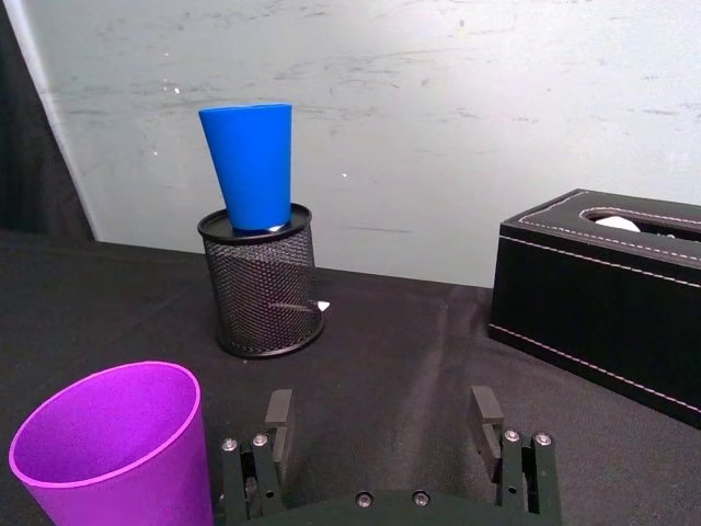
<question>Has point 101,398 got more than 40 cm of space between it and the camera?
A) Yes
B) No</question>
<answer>B) No</answer>
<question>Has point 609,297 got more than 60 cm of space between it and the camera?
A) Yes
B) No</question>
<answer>B) No</answer>
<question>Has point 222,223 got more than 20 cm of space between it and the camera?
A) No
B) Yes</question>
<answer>B) Yes</answer>
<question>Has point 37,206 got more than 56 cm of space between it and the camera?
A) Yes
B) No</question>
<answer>A) Yes</answer>
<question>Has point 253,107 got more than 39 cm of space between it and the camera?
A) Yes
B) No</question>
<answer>B) No</answer>
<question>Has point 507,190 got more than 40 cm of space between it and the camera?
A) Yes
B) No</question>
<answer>A) Yes</answer>
